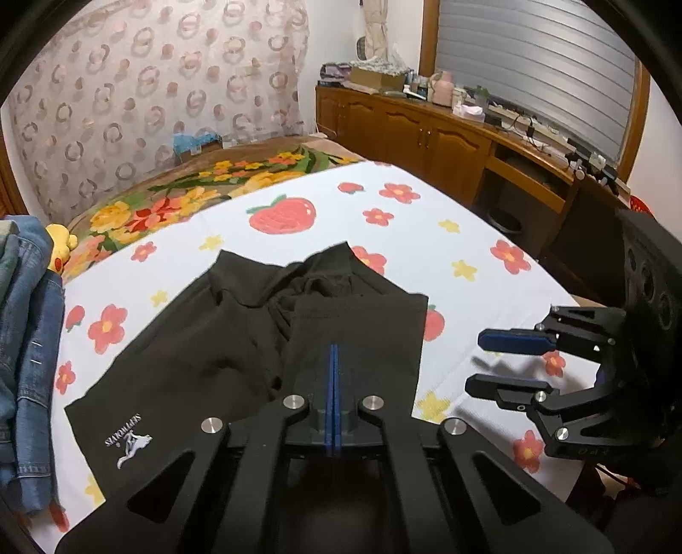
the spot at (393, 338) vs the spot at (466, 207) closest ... the spot at (393, 338)
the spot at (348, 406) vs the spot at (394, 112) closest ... the spot at (348, 406)
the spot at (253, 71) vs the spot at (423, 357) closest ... the spot at (423, 357)
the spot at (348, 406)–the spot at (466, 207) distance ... 138.8 cm
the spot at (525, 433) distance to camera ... 13.1 cm
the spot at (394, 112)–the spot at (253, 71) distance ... 100.6 cm
